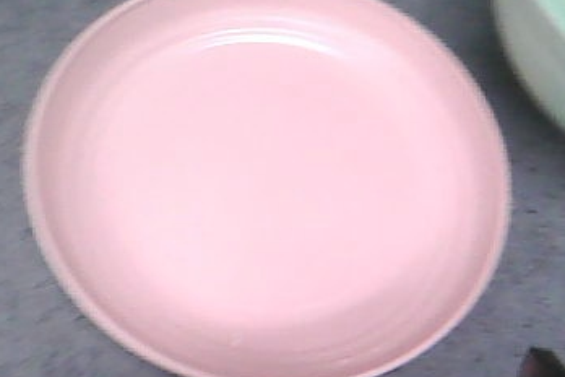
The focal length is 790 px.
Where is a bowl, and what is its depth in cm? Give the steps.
Location: (267, 174)
Endpoints: (25, 182), (508, 182)
Apparent size = 508 - 25 = 483 px
Real size ≈ 19.8 cm
Distance = focal length × real size / apparent size = 790 × 19.8 / 483 = 32.4 cm
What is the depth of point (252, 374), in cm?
29.9
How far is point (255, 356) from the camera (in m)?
0.31
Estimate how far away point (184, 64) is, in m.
0.37
